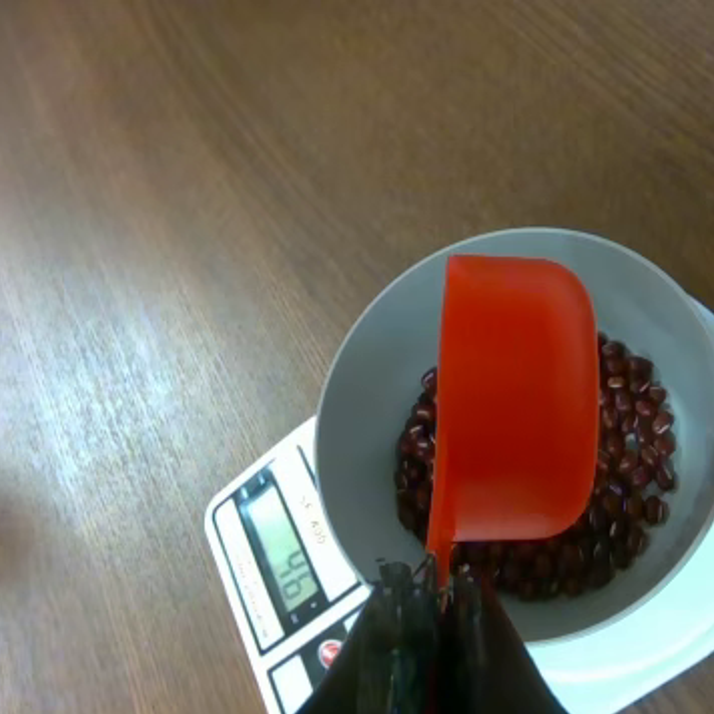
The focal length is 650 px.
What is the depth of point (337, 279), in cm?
33.1
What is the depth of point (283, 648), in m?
0.256
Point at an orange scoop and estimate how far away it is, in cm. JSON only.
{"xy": [518, 390], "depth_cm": 10.1}
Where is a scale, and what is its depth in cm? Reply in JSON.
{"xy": [295, 590], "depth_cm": 26.0}
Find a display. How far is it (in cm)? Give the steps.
Pixel: (281, 548)
Edge pixels: (261, 494), (302, 603)
Size in pixels = √((302 - 261)² + (603 - 494)²) = 116 px
Physical size ≈ 4.9 cm
Depth = focal length · physical size / size in pixels = 650 · 4.9 / 116 = 27.5 cm
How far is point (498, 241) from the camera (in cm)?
20.3
